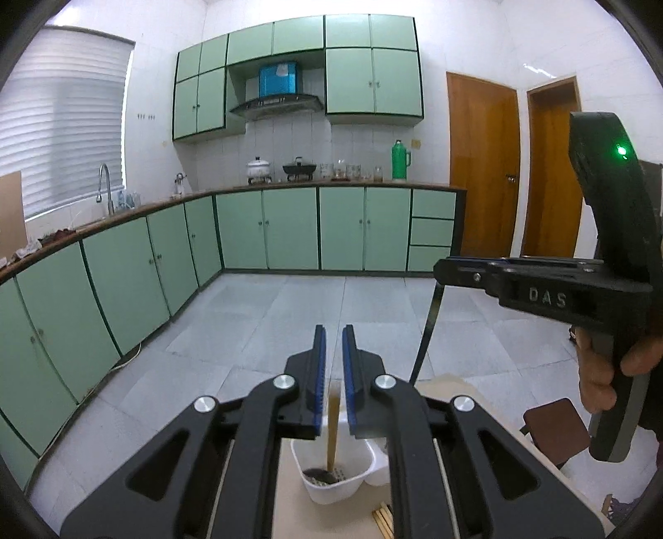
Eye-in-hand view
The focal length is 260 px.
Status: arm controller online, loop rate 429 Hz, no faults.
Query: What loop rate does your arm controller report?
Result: 429 Hz
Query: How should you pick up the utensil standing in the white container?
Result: Grip its wooden handle and lift straight up.
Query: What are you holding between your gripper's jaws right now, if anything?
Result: The jaws are apart and don't appear to be gripping anything.
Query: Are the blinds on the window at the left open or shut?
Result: The window blinds are shut.
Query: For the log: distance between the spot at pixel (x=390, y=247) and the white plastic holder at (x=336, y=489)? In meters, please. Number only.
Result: 2.01
